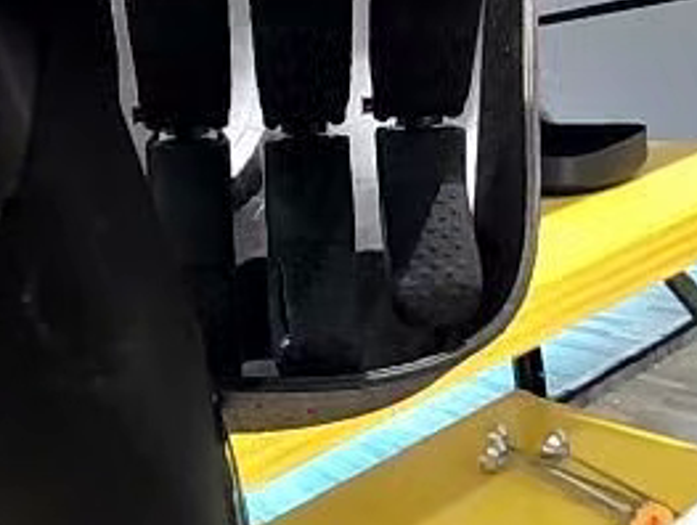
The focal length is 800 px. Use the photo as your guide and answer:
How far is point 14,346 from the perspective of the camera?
59mm

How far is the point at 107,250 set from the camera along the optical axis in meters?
0.062

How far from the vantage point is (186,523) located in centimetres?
7.8

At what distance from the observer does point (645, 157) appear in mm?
779

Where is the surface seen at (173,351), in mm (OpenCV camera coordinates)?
(-16, 8, 72)

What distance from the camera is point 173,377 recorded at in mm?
72

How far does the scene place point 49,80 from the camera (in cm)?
5.7

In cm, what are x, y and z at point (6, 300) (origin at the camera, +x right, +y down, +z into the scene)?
(-2.6, 0.3, 5.7)

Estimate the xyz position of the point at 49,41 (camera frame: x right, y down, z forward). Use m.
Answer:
(-0.022, -0.017, 0.057)

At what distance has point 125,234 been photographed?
65mm

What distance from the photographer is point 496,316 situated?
0.110 meters

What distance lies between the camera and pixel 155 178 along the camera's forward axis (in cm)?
11.3
